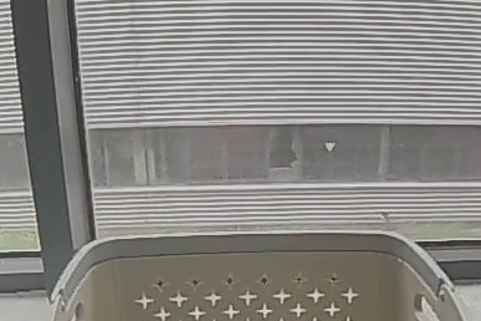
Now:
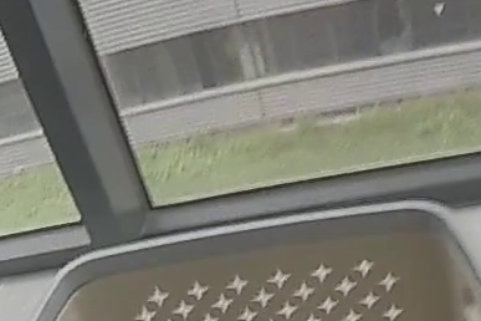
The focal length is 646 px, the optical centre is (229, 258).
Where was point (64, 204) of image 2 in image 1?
[13, 233]
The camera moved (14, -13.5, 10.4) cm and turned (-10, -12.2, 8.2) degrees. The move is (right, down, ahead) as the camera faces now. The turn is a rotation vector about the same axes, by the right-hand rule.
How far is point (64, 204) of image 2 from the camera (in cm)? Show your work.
Match in image 1: (13, 233)
Lens distortion: too large to triangulate
Depth by eye ≈ 125.5 cm
